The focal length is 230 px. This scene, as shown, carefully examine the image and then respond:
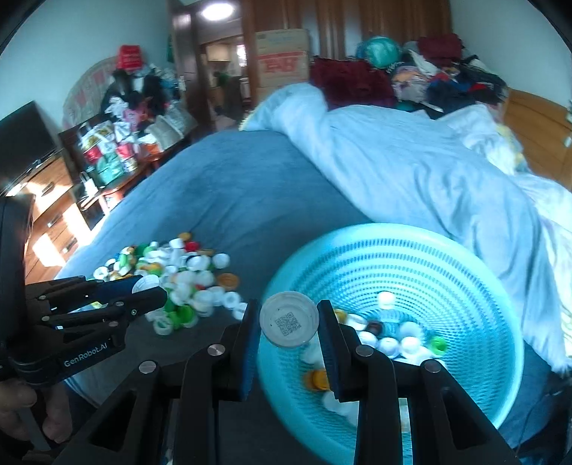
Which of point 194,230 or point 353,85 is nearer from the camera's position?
point 194,230

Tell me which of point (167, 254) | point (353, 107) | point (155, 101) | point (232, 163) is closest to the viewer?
point (167, 254)

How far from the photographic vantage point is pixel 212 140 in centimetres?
116.4

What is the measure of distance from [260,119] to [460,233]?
119.0 cm

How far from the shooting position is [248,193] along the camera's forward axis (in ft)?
2.202

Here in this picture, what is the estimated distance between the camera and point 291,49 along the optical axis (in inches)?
51.21

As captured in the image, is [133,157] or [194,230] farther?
[133,157]

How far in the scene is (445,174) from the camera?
19.99 inches

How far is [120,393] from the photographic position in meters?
0.045

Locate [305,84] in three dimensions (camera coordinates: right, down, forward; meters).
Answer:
(0.106, -0.816, 1.080)

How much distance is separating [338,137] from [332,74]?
3.115 feet

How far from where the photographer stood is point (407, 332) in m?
0.295

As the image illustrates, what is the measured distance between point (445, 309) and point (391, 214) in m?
0.266

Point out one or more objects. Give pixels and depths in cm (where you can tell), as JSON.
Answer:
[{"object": "wooden dresser", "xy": [46, 197]}, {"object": "QR code", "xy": [289, 319], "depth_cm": 10.4}, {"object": "basket", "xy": [459, 265], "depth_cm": 29.1}, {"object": "cluttered shelf", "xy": [114, 145], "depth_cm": 119.4}]

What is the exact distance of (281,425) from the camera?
215mm

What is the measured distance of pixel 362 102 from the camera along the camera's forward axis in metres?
1.305

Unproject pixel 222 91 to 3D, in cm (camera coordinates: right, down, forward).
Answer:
(-109.0, -247.7, 336.7)

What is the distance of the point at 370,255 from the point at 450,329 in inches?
7.58
